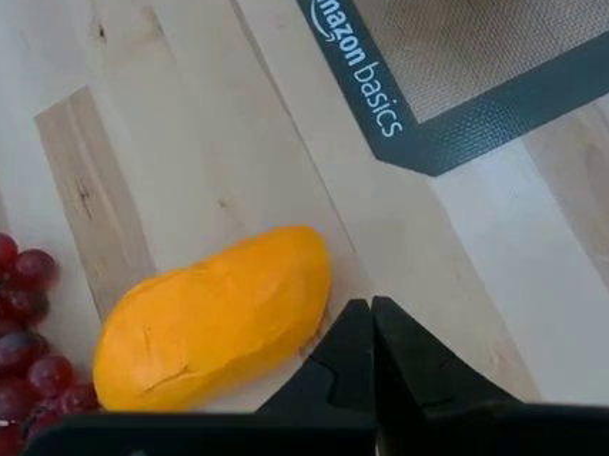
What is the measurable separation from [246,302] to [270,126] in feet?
0.32

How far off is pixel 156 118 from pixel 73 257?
8.4 centimetres

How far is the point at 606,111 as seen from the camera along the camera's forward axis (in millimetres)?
194

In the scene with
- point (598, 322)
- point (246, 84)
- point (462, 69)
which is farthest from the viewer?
point (246, 84)

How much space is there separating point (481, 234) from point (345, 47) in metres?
0.11

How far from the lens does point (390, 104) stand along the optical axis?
21.9 cm

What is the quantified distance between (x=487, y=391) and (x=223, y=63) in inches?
8.72

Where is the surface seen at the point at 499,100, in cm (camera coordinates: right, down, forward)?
(8.8, -5.7, 20.6)

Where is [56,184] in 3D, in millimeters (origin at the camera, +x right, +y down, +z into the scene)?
(-134, -23, 257)

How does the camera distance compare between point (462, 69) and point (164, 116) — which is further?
point (164, 116)

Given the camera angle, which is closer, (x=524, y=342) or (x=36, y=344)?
(x=524, y=342)

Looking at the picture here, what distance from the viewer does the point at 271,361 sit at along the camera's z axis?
0.597 feet

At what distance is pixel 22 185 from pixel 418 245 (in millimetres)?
217

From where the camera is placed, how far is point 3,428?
0.660 ft

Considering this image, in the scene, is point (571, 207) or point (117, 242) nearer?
point (571, 207)

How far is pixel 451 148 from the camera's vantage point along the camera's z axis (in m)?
0.21

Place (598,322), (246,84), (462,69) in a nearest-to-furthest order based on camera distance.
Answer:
(598,322), (462,69), (246,84)

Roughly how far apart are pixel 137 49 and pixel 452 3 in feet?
0.55

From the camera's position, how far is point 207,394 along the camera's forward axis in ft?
0.59

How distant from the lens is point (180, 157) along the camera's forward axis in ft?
0.79

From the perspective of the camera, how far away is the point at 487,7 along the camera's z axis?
0.707 ft

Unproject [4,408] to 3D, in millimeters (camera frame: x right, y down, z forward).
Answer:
(-127, 76, 197)

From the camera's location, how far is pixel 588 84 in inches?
7.81
